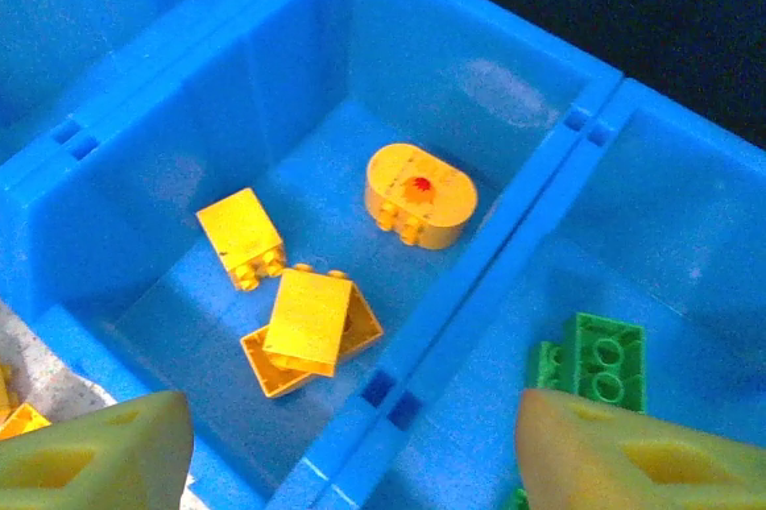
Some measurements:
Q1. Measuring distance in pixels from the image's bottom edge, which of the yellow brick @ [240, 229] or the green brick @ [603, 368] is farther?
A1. the yellow brick

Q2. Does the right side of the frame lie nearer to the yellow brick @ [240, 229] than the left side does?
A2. no

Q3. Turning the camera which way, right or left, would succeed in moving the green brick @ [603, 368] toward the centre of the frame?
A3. right

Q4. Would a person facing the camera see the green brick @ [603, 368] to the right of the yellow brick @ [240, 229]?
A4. no

